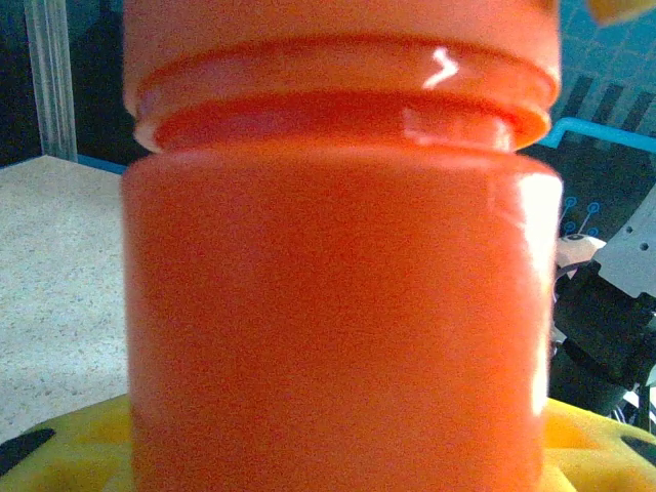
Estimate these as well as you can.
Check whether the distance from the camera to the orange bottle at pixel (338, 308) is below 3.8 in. yes
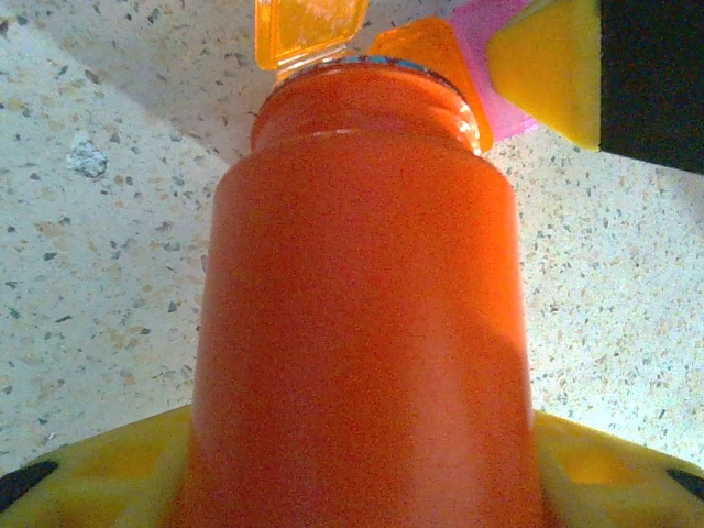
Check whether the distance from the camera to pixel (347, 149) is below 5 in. yes
